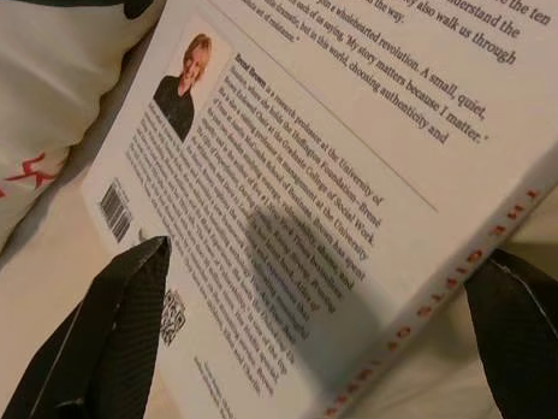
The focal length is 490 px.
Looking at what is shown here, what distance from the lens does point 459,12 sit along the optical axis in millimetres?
95

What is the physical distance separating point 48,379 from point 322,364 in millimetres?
64

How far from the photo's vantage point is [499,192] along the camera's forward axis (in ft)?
0.289

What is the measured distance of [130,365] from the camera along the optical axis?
3.30 inches

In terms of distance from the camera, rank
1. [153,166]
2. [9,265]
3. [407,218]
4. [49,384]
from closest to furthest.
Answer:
[49,384] → [407,218] → [153,166] → [9,265]

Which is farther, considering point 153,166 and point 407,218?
point 153,166

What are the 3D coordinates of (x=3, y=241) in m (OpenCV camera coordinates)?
(-0.165, 0.019, 0.295)

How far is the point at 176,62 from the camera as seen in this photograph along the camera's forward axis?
0.562 ft

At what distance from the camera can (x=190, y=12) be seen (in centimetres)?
16.9

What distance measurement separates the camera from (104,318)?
78 millimetres

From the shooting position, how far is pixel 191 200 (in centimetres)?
16.1

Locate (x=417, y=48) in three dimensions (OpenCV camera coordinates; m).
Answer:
(0.029, -0.034, 0.102)

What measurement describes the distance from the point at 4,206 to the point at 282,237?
0.632 ft

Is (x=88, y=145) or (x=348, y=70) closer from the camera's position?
(x=348, y=70)

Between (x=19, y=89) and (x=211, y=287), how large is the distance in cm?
12.6

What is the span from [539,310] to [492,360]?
0.017m

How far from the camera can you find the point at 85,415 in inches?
2.68

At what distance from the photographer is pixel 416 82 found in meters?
0.100

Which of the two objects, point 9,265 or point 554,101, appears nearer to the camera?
point 554,101

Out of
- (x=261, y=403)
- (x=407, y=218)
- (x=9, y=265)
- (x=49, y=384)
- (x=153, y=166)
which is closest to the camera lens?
(x=49, y=384)

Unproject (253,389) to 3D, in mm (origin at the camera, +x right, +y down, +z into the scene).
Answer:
(-7, 48, 133)

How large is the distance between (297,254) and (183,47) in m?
0.088

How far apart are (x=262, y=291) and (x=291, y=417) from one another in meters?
0.032
